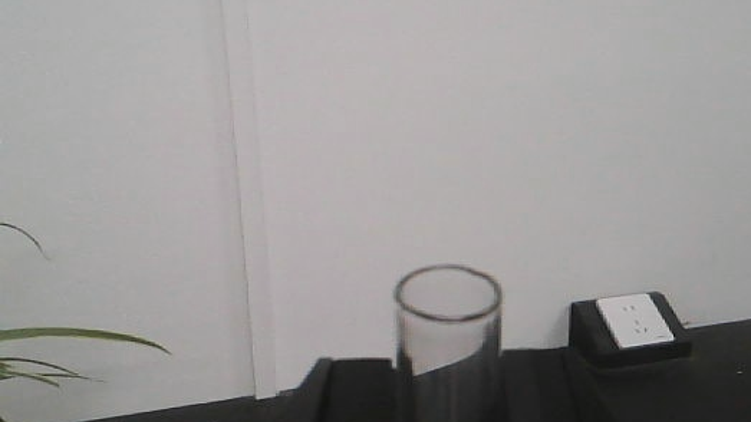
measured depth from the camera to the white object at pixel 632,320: 99.3 centimeters
